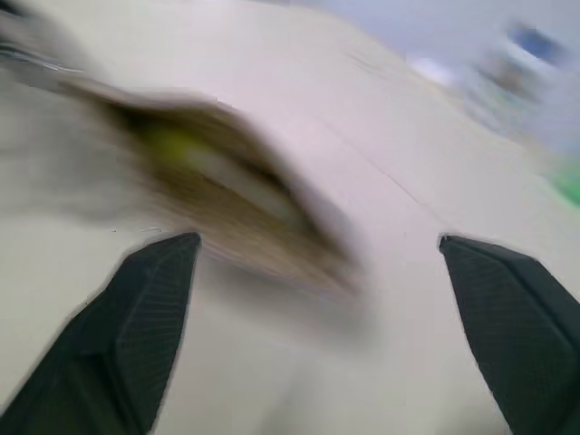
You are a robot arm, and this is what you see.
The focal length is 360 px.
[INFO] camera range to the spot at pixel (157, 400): 3 inches
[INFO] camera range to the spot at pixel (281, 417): 5 inches
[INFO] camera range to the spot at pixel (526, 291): 3 inches
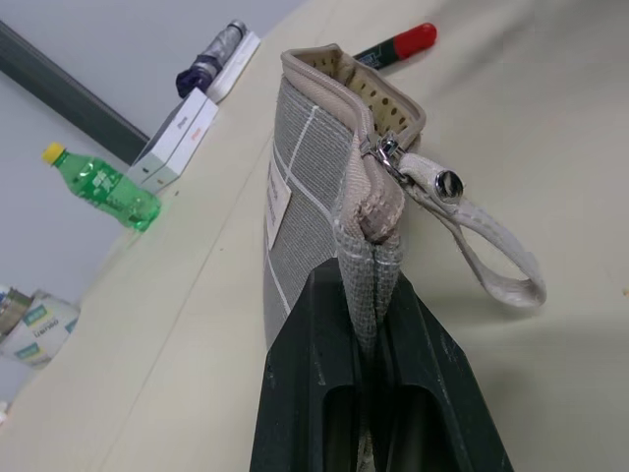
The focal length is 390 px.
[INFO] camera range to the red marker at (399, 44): 12 inches
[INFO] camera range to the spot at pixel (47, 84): 32 inches
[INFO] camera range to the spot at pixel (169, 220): 19 inches
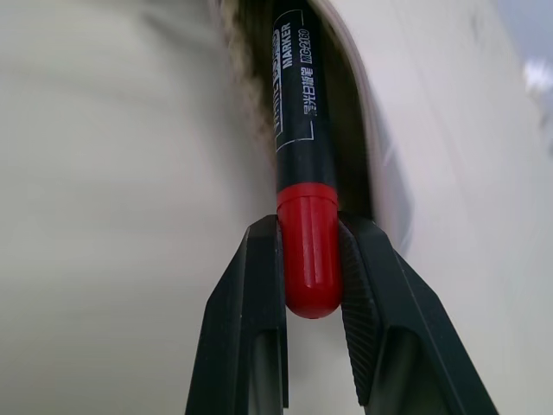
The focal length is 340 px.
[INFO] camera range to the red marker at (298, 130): 4 inches
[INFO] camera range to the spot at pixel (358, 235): 3 inches
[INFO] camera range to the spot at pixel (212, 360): 2 inches
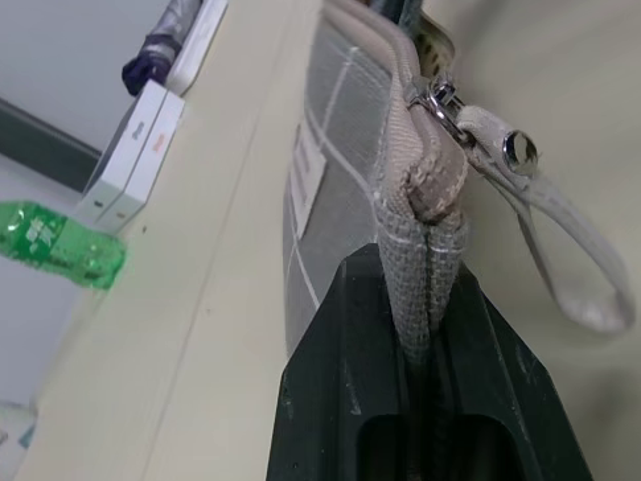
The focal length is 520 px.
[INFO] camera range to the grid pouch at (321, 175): 6 inches
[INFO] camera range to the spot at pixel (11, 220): 19 inches
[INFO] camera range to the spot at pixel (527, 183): 3 inches
